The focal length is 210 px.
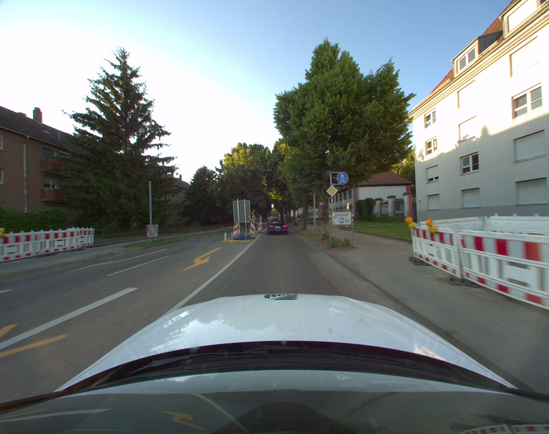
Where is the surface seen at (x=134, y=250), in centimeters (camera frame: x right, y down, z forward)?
(-755, 180, 1081)

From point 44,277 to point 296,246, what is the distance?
29.8ft

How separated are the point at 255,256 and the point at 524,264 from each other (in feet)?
22.8

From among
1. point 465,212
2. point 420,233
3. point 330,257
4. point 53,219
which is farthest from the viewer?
point 465,212

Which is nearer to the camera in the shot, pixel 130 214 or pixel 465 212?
pixel 465 212

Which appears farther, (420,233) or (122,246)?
(122,246)

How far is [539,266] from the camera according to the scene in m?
2.81

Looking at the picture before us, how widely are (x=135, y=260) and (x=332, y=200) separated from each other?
2066 inches

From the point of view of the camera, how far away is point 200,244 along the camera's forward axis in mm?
12278

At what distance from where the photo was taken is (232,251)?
31.4 ft

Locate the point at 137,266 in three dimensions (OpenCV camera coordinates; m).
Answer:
(-4.62, 1.64, 6.75)

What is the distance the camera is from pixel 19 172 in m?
17.7

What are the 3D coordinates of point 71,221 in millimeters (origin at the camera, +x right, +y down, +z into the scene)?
(-19589, 536, 19487)

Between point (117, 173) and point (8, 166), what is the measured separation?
8218 millimetres

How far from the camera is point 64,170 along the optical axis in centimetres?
1930

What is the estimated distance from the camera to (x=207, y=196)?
133 feet

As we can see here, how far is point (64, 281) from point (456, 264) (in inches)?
361

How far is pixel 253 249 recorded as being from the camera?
10.1 metres

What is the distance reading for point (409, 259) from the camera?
244 inches

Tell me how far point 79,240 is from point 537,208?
85.2 ft

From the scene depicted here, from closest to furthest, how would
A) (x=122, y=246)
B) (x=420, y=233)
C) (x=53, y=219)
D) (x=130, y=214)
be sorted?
(x=420, y=233) → (x=122, y=246) → (x=53, y=219) → (x=130, y=214)

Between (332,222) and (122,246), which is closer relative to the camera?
(332,222)

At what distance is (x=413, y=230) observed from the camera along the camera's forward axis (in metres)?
6.10
